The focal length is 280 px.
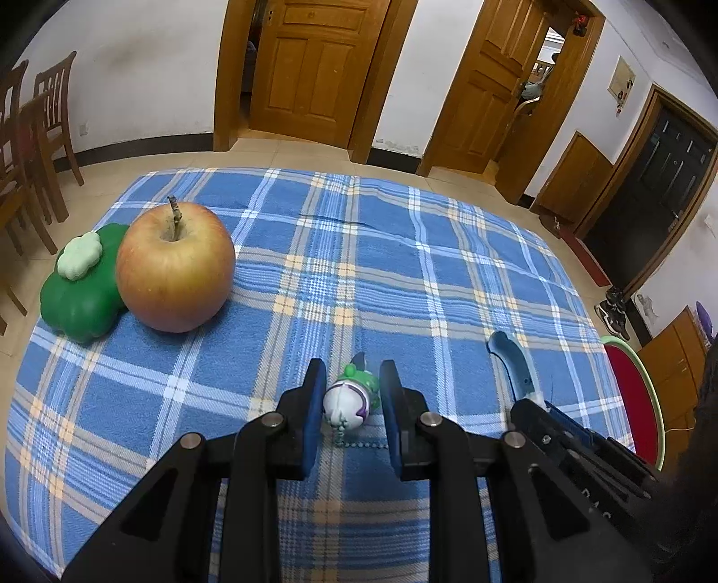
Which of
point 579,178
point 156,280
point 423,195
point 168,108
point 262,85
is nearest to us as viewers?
point 156,280

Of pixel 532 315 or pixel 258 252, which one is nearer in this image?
pixel 258 252

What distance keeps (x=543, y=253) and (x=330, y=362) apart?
324 mm

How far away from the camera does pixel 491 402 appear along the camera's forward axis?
154 millimetres

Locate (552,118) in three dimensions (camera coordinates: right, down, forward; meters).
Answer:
(1.482, -1.344, 1.339)

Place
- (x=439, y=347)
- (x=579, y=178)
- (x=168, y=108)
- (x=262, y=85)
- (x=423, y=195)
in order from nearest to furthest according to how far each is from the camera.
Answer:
(x=439, y=347) → (x=423, y=195) → (x=168, y=108) → (x=262, y=85) → (x=579, y=178)

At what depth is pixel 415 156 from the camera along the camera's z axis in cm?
162.2

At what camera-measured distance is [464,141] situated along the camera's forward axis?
1843 mm

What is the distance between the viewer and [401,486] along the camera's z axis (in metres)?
0.113

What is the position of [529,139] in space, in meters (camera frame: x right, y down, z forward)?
(1.411, -1.279, 1.639)

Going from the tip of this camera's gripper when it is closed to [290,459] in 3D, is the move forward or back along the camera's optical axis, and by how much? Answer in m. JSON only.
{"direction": "back", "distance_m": 0.064}

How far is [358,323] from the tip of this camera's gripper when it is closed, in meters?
0.044

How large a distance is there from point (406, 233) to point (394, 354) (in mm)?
123

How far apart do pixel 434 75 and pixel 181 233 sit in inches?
67.95

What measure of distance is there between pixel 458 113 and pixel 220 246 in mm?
2152

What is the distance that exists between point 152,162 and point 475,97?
7.440 ft

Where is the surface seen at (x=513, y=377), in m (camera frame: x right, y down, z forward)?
(0.114, 0.058, 0.169)

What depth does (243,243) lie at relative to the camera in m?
0.189

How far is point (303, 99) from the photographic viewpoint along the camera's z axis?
1491mm

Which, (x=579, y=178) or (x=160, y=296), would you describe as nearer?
(x=160, y=296)

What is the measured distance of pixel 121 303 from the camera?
0.123 metres

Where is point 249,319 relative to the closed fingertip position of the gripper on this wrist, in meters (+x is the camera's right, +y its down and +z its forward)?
(-0.062, -0.021, 0.022)

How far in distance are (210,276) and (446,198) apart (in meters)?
0.264

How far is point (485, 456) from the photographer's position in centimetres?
6.5

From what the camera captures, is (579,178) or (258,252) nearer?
(258,252)

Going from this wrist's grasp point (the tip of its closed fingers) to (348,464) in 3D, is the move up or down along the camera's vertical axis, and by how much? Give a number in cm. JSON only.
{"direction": "down", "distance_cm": 4.7}

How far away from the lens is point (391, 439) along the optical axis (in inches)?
3.18
